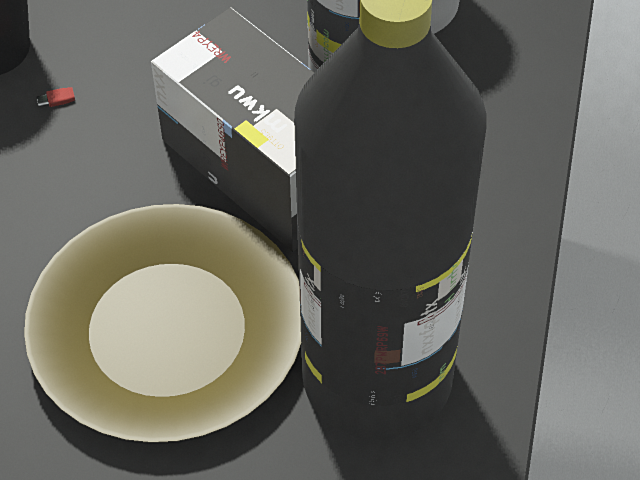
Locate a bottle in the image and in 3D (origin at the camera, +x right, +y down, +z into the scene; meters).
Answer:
(385, 221), at (0.030, -0.008, 0.679)

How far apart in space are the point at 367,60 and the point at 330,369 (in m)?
0.223

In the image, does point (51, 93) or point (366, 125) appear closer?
point (366, 125)

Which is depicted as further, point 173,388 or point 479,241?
point 479,241

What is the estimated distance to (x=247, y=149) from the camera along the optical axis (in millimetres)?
885

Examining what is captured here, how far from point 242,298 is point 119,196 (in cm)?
11.4

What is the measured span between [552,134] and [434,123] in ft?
1.125

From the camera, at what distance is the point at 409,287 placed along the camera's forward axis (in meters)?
0.725

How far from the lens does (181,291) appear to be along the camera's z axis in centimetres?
90.5

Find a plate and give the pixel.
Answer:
[164, 323]

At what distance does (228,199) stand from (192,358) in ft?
0.393

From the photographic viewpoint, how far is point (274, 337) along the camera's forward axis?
2.876 feet

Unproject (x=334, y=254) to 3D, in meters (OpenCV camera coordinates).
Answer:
(0.007, 0.007, 0.714)

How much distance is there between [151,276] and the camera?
2.991ft

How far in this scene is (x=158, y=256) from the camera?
36.12 inches

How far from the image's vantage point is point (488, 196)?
95.0cm

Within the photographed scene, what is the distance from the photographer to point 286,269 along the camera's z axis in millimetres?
899

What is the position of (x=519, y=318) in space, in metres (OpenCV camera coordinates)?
(0.119, 0.047, 0.898)

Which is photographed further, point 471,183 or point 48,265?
point 48,265
